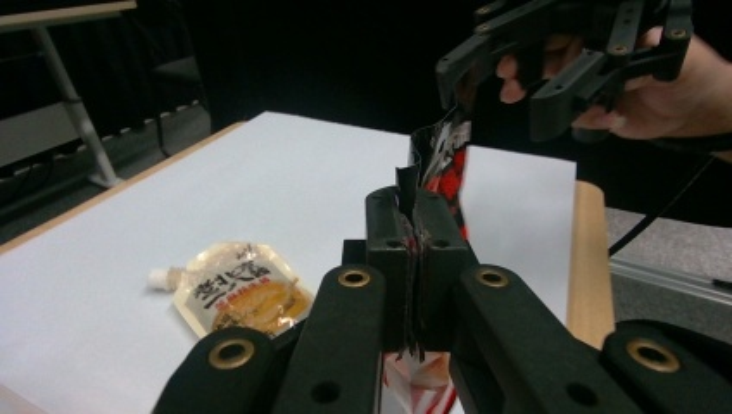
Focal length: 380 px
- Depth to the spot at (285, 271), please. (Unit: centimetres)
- 32.9cm
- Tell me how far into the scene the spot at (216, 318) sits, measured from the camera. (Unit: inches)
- 11.0in
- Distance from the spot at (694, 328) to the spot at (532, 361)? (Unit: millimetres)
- 1342mm
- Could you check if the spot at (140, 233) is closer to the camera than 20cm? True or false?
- False
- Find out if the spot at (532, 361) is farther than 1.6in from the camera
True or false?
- True
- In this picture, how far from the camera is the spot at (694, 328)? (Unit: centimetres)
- 102.0cm
